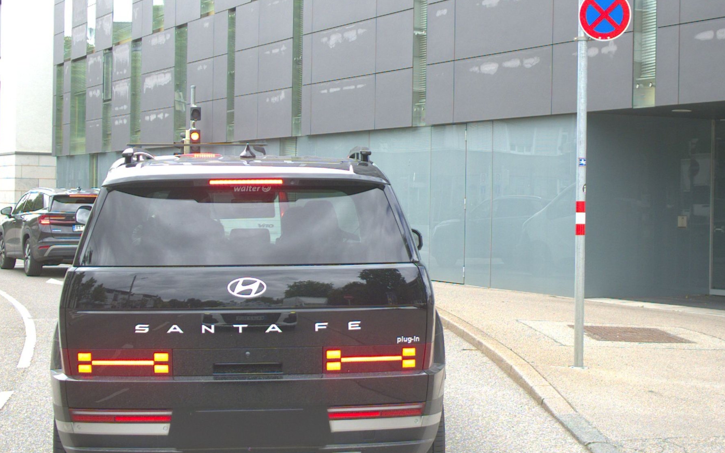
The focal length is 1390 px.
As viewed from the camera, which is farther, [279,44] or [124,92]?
[124,92]

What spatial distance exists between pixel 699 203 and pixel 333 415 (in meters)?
16.6

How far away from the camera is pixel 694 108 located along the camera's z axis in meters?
19.0

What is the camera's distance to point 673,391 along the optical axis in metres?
10.4

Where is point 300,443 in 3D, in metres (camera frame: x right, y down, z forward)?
(-0.27, 0.94, 6.09)

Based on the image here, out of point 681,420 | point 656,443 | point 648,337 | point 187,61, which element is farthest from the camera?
point 187,61

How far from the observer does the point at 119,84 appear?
144ft

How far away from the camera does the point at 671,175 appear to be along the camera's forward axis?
70.1ft

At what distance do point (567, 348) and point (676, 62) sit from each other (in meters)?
7.18

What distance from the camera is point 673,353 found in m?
13.0

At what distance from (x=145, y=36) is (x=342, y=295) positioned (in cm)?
3578

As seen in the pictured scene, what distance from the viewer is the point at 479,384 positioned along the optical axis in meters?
11.1

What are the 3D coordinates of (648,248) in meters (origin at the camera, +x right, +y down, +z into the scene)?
(4.38, 0.34, 21.31)

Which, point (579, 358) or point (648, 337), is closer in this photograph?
point (579, 358)

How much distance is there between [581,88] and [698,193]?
264 cm

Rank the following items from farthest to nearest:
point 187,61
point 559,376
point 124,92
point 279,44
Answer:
1. point 124,92
2. point 187,61
3. point 279,44
4. point 559,376

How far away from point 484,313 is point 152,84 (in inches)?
1021

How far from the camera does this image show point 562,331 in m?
14.5

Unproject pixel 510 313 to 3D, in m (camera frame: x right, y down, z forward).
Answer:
(1.80, 1.05, 16.86)

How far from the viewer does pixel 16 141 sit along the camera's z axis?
5706 centimetres

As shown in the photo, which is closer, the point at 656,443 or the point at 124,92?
the point at 656,443

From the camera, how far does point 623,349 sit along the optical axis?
42.7 feet

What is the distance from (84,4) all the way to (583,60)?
2941 centimetres
